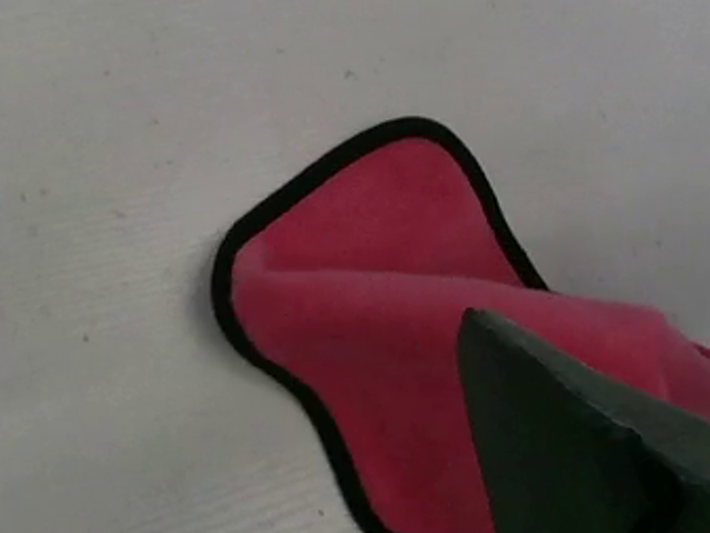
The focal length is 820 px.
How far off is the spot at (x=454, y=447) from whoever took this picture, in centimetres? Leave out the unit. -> 34.1
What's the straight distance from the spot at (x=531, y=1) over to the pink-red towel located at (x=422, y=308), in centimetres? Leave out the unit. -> 18.3
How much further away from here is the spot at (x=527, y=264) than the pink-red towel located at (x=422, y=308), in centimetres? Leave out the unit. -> 7.5
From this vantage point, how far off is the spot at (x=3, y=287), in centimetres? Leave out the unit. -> 29.4
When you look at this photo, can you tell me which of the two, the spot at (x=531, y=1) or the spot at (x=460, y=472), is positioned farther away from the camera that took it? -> spot at (x=531, y=1)
